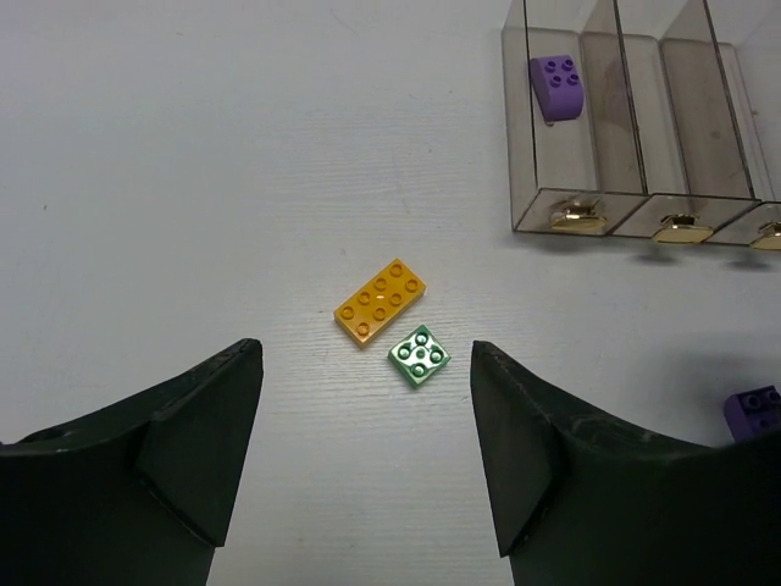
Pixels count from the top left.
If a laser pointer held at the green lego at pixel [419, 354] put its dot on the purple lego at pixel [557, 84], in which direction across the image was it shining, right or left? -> Right.
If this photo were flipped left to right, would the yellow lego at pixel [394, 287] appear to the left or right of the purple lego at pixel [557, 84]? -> Right.
